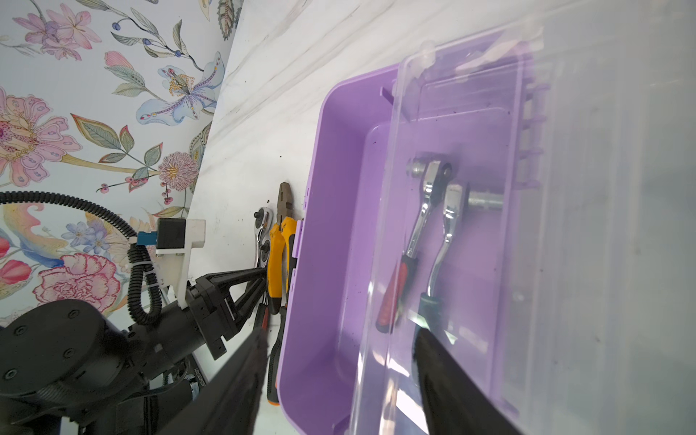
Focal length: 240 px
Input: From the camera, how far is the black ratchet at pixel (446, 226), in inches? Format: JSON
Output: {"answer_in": 7.5}
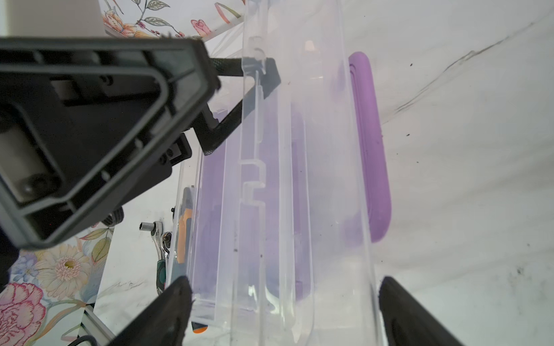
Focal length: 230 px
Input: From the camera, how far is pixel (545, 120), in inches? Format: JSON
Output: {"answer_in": 7.8}
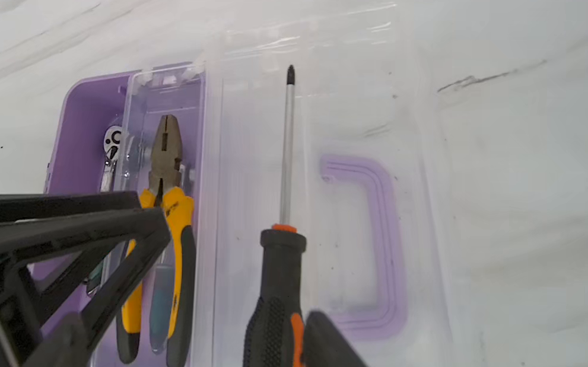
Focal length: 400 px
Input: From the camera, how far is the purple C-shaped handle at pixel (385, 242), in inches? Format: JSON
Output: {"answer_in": 13.6}
